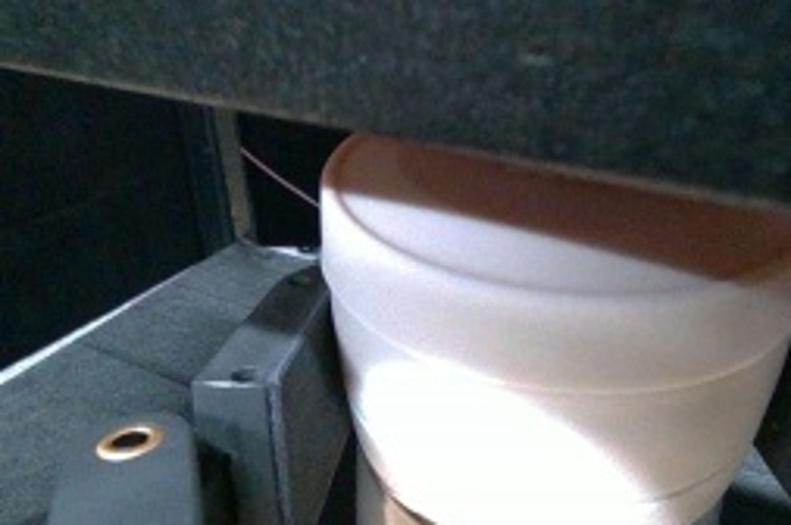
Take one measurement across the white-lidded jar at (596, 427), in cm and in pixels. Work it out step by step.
Real size: about 4.9 cm
Edge pixels: (347, 380), (744, 455)
Apparent size = sqrt((744 - 347)^2 + (455 - 380)^2) = 404 px
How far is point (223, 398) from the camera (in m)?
0.073
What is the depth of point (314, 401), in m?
0.085
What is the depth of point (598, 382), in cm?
6.7
